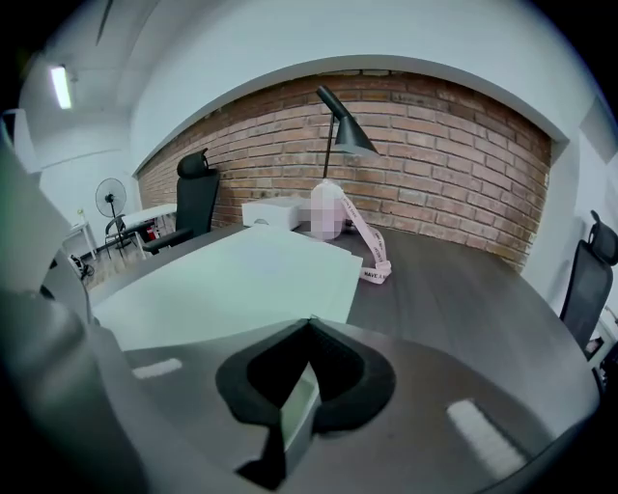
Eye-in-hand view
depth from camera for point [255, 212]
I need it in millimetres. 499 mm
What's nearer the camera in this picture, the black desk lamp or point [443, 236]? The black desk lamp
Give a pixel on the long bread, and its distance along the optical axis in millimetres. I can't tell, because I don't see any long bread.
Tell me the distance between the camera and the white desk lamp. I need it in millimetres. I don't see any white desk lamp in this image.
